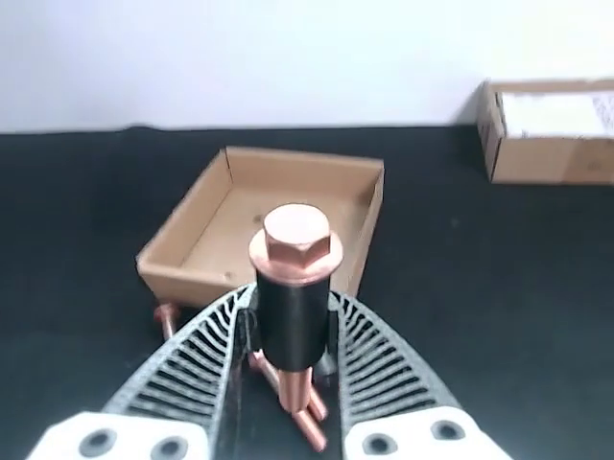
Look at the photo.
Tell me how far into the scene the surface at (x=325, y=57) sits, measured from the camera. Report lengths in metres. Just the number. 0.469
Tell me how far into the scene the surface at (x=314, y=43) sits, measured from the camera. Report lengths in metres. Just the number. 0.461
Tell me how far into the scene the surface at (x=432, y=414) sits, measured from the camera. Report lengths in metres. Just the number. 0.079
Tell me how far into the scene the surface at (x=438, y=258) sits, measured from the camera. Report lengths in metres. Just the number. 0.346
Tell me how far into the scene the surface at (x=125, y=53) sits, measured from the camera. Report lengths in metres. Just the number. 0.498
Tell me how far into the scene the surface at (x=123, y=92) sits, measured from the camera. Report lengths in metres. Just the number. 0.532
